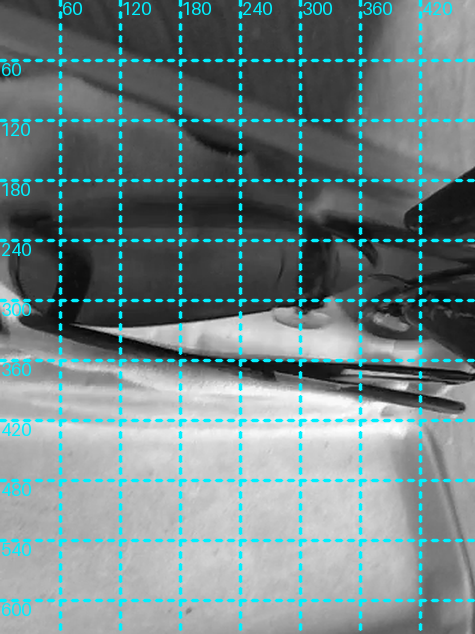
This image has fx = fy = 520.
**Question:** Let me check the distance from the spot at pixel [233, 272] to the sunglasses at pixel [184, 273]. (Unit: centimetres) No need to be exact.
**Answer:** Roughly 1 centimeter.

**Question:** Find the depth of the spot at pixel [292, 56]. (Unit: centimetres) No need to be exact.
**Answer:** Roughly 9 centimeters.

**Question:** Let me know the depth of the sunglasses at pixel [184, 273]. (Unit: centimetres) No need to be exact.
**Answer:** Roughly 9 centimeters.

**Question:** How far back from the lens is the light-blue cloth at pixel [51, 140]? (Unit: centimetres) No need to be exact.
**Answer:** Roughly 8 centimeters.

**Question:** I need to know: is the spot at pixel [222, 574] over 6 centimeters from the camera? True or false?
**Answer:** True.

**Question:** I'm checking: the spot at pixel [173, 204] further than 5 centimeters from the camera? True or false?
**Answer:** True.

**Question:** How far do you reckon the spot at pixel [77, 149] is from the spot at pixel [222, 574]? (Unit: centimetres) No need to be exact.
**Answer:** Roughly 10 centimeters.

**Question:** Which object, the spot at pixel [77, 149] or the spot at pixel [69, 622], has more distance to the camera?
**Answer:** The spot at pixel [69, 622].

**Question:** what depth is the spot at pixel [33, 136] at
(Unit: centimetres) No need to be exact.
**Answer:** Roughly 8 centimeters.

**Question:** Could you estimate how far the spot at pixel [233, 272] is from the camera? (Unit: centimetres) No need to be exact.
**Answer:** Roughly 10 centimeters.

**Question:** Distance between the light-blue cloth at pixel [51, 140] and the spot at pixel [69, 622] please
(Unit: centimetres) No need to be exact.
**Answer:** Roughly 9 centimeters.

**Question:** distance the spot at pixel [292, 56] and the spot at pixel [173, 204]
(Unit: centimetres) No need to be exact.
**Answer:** Roughly 3 centimeters.

